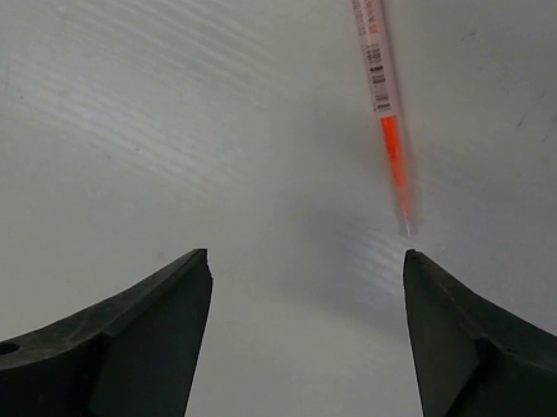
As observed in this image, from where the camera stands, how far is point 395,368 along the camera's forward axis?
23.9 centimetres

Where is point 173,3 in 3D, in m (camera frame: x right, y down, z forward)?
(-0.038, -0.076, 0.185)

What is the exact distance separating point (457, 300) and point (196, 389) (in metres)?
0.20

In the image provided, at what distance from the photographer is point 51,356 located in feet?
0.24

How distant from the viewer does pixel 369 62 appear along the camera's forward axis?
17.8 centimetres

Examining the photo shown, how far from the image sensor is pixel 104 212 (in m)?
0.23

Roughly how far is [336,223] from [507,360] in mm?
145

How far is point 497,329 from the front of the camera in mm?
84

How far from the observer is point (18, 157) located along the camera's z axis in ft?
0.74

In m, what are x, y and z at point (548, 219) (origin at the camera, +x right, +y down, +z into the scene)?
(0.111, 0.004, 0.193)

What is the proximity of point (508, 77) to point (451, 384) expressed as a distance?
128mm

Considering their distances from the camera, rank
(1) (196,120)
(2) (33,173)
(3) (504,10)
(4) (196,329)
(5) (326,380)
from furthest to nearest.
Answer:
(5) (326,380) > (2) (33,173) > (1) (196,120) > (3) (504,10) > (4) (196,329)

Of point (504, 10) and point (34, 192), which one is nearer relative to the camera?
point (504, 10)

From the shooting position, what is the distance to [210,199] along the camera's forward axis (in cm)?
21.7

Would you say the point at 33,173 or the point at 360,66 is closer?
the point at 360,66

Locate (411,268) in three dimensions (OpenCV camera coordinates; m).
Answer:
(0.036, 0.016, 0.134)

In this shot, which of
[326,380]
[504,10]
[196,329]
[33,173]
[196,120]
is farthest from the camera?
[326,380]

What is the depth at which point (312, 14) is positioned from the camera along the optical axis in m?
0.18

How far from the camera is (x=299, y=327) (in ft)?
0.78

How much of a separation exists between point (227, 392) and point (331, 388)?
55 mm

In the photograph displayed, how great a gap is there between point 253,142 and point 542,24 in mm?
116

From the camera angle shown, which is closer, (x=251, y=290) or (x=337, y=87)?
(x=337, y=87)

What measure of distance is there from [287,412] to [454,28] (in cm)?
20.4
